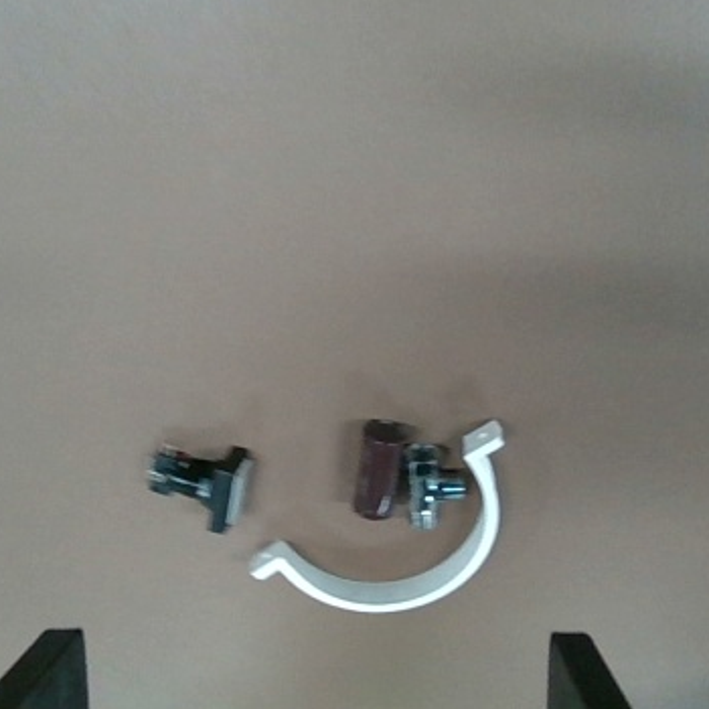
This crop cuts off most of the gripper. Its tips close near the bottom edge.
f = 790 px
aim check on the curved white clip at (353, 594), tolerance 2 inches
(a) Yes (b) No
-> b
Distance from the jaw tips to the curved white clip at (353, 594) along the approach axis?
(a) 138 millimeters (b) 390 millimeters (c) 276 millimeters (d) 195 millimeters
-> b
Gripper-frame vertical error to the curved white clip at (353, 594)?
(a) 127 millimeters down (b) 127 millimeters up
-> a
